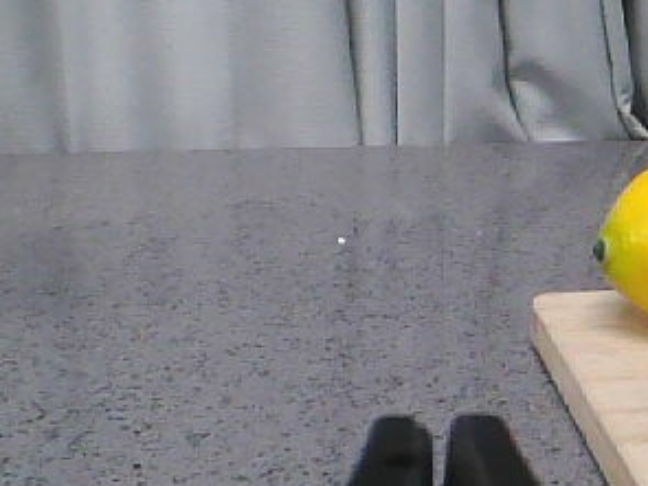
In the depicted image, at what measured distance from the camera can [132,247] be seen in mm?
560

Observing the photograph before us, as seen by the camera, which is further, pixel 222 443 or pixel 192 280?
pixel 192 280

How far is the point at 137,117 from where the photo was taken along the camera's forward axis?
75.2 cm

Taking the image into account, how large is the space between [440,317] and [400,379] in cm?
6.1

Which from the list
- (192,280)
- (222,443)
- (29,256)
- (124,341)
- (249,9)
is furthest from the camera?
(249,9)

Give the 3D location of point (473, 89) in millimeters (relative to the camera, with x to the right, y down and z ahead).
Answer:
(102, -105, 731)

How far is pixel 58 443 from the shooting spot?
0.375 m

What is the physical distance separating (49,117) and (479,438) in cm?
68.1

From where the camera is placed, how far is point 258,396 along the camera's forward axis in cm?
39.9

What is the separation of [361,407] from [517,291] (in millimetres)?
129

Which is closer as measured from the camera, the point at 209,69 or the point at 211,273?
the point at 211,273

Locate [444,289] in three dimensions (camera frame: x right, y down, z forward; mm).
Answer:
(55, 21, 492)

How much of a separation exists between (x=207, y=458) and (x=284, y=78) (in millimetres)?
415

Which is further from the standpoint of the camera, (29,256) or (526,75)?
(526,75)

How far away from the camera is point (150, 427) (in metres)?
0.382

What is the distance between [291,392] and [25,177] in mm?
346

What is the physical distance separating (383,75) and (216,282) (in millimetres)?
281

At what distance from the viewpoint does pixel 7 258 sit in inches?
21.68

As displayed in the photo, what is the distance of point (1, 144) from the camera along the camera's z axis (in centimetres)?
74.7

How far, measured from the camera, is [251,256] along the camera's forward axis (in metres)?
0.541

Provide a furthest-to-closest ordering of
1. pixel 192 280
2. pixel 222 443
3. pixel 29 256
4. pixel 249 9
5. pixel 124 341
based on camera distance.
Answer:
pixel 249 9 → pixel 29 256 → pixel 192 280 → pixel 124 341 → pixel 222 443

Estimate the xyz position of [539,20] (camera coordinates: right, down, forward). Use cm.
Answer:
(14.6, -15.1, 72.0)

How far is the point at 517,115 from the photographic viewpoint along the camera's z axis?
0.754 m
